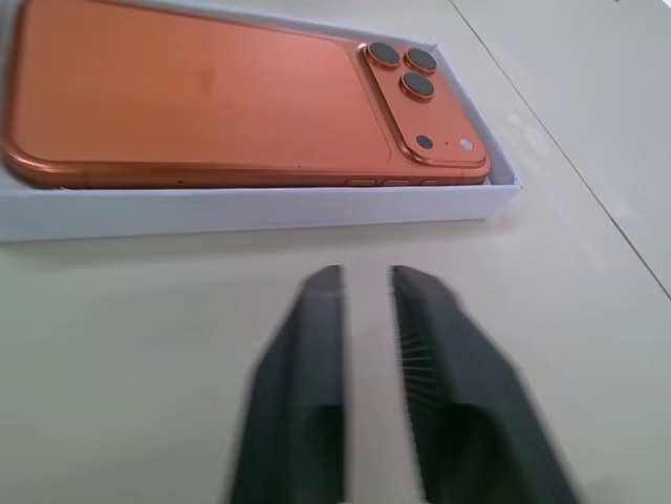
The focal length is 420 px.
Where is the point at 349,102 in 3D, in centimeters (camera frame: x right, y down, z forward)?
(0.7, -5.8, 16.1)

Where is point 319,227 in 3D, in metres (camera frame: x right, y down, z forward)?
(-0.004, -0.008, 0.146)

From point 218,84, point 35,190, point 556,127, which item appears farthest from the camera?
point 556,127

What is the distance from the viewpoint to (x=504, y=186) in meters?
0.16

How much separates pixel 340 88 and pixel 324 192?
0.06 meters

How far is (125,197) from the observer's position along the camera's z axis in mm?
108

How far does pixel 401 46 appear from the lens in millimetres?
200

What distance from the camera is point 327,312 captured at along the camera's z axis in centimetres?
7.5

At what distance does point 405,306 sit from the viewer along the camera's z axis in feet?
0.28

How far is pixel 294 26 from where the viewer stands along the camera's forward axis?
0.18 meters

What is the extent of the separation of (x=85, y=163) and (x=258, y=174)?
4.6 centimetres

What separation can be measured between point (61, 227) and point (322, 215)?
7.7 centimetres

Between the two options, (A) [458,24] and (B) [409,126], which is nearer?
(B) [409,126]

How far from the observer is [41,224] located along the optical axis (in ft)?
0.35

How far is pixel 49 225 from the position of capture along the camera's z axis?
10.9 centimetres

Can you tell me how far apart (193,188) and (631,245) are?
0.20 m

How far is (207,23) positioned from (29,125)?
0.08 meters

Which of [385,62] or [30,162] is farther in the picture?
[385,62]

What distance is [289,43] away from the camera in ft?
0.55

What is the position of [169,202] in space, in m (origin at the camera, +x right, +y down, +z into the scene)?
(-0.044, -0.014, 0.113)

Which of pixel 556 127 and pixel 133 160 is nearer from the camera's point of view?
pixel 133 160

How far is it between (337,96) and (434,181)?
50 mm

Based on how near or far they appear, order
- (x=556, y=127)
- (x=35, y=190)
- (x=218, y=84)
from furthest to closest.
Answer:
1. (x=556, y=127)
2. (x=218, y=84)
3. (x=35, y=190)
